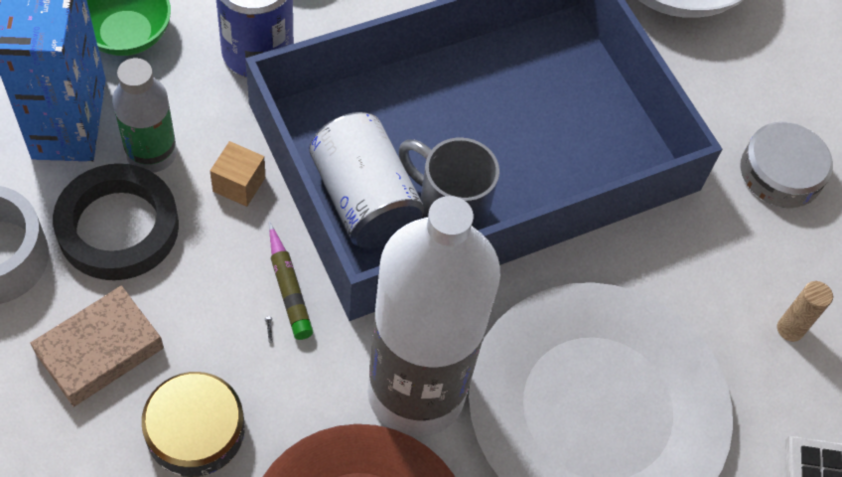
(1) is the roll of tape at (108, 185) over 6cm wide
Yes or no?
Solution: yes
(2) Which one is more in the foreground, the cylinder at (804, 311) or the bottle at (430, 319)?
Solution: bottle
